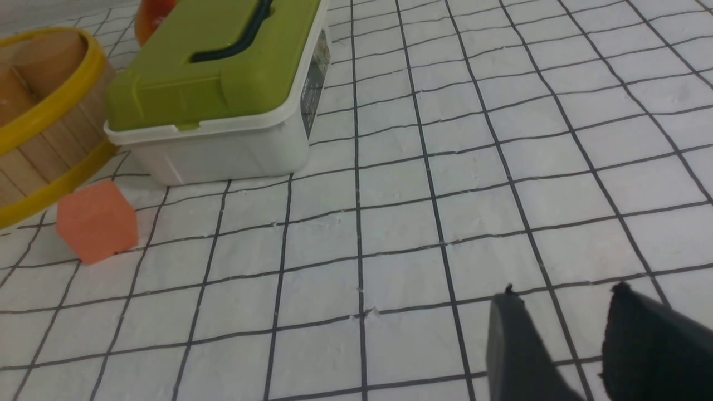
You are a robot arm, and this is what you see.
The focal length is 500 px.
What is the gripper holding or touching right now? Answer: Nothing that can be seen.
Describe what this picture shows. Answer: A white surface with a grid of dark lines holds a white box with a green lid, a small orange block and a round wooden-looking container with yellow rims, while dark gripper fingers show at the bottom.
What's the z-distance of the basket located at (50, 111) from the camera? Tell me briefly. Answer: Approximately 0.402 metres.
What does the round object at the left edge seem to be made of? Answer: It seems to be made of wood or bamboo, with yellow bands around it.
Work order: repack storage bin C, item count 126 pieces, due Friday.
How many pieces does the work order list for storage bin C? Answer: The work order lists 126 pieces.
When you look at this picture and think about how far things are from the camera, which would you say is nearer, pixel (442, 309) or pixel (449, 54)? Tell me briefly. Answer: It looks like pixel (442, 309) is nearer.
Give me the range from the camera to pixel (458, 198). Tell me briefly. Answer: It's 0.344 metres away.
